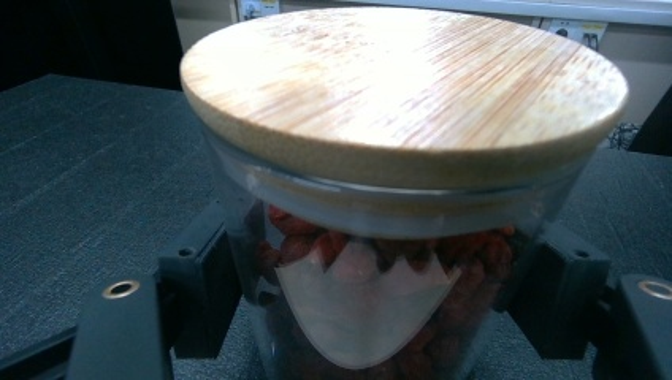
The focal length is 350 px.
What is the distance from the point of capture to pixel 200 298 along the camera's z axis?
73mm

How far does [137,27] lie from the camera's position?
1223 millimetres

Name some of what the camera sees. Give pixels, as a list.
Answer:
- jar (397, 238)
- round wooden lid (404, 81)
- white label (360, 306)

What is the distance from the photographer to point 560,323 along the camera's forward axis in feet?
0.239
